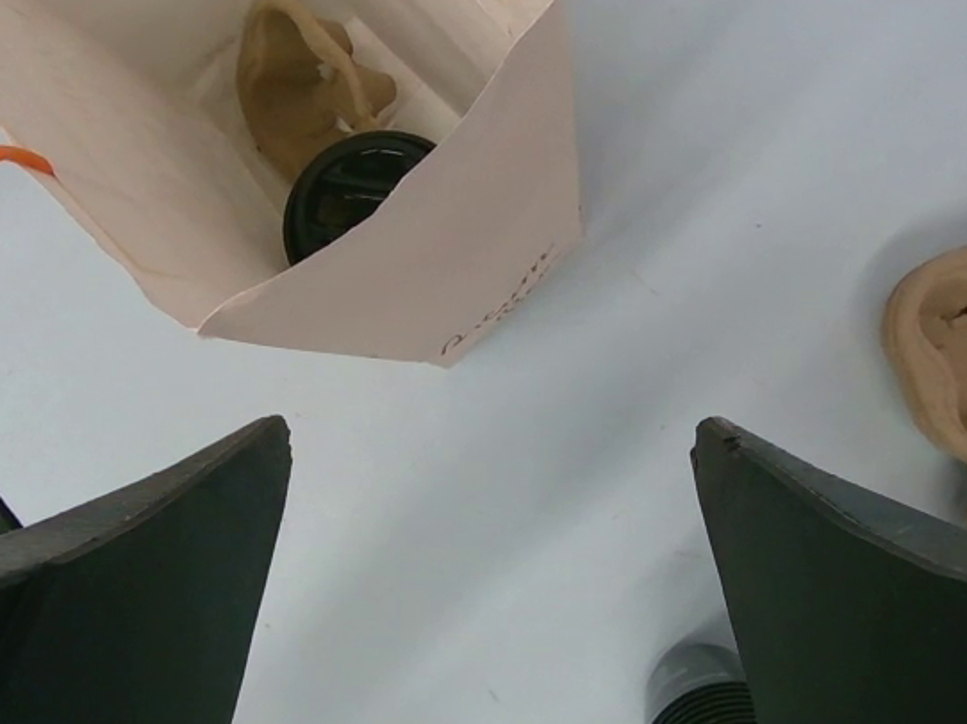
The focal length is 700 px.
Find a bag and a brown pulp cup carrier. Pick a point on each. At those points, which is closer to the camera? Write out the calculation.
Bag: pixel (454, 259), depth ~ 23.2 cm
Brown pulp cup carrier: pixel (300, 81), depth ~ 41.6 cm
Compare the depths: 23.2 < 41.6
Closer to the camera: bag
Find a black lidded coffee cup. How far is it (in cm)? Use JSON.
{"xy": [352, 191], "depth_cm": 30.8}
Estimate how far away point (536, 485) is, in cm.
40.5
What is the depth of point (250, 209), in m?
0.341
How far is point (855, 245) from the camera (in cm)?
39.1
